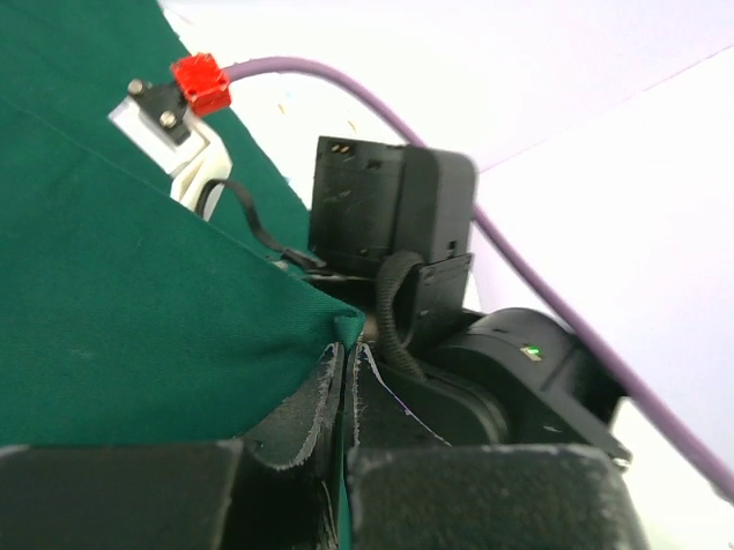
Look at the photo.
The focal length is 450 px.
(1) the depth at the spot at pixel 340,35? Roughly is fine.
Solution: 43 centimeters
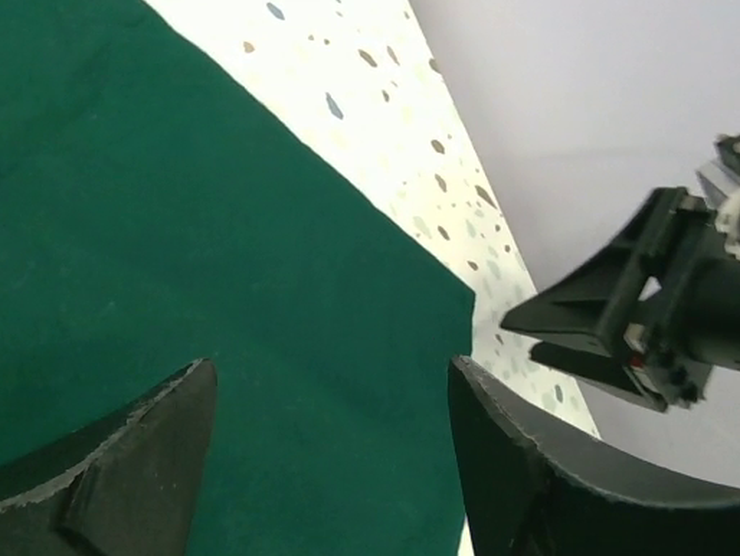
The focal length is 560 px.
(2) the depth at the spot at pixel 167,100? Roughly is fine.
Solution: 27 centimeters
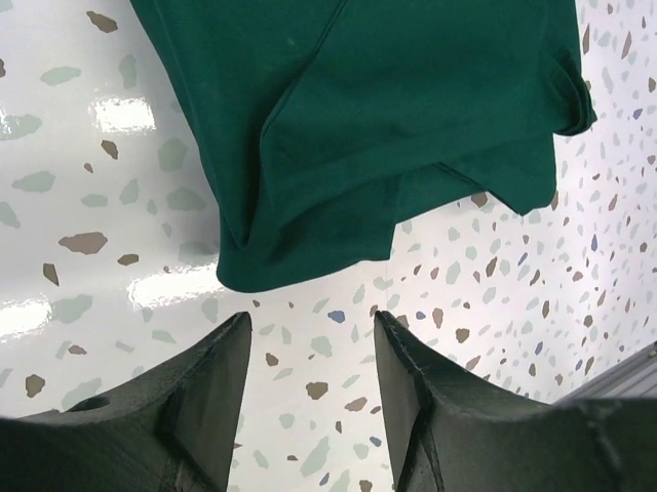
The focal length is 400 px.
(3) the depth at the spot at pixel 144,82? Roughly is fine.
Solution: 21 centimeters
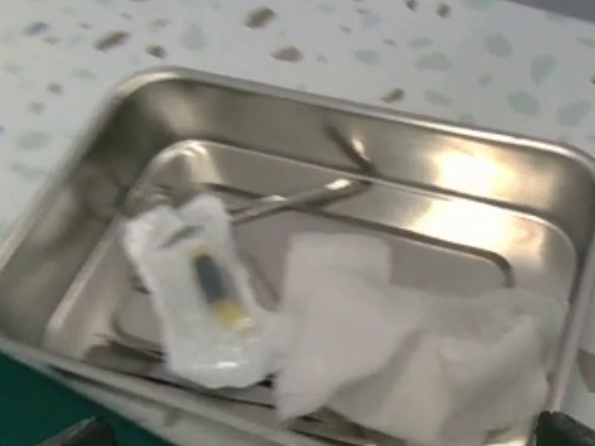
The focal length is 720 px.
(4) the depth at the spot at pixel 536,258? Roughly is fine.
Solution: 32 centimeters
